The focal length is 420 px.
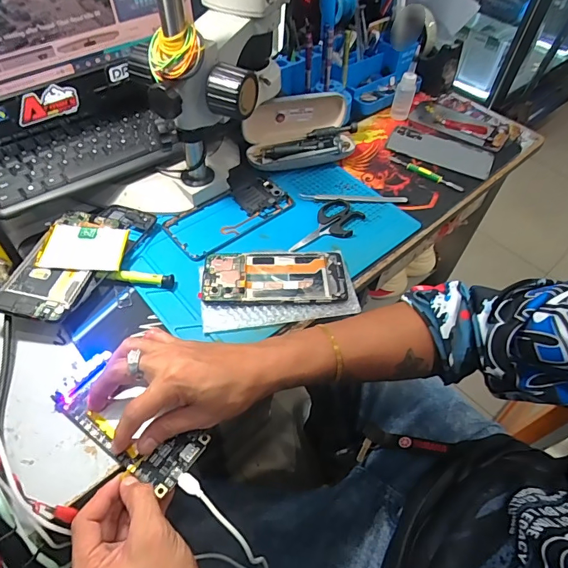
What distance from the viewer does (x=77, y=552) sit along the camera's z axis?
11.99 inches

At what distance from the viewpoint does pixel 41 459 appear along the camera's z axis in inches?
14.11

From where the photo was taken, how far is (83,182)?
503 mm

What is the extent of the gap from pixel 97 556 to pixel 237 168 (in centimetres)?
46.3

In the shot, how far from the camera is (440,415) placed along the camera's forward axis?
54.8cm

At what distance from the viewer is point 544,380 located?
383 millimetres

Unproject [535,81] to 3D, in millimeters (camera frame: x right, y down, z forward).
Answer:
(1079, -871, 1787)

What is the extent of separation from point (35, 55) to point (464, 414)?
2.195 ft

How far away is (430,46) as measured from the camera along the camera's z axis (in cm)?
76.6

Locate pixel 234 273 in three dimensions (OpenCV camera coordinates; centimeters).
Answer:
(-5.7, -1.2, 47.4)

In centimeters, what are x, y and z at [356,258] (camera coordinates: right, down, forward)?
(8.9, -3.1, 50.7)

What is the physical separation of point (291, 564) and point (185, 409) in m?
0.254

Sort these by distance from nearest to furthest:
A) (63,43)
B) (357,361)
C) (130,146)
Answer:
1. (357,361)
2. (63,43)
3. (130,146)

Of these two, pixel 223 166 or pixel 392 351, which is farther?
pixel 223 166

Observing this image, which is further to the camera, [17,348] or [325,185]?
[325,185]

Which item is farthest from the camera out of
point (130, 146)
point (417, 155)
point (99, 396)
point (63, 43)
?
point (417, 155)

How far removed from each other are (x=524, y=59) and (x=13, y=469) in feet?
8.320

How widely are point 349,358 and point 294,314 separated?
0.279 feet

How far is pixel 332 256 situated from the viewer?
494 millimetres

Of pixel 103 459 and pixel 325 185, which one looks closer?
pixel 103 459

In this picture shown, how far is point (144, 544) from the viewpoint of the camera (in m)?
0.306

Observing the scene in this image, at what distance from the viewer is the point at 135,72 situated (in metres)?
0.467

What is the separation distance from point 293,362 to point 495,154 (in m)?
0.501
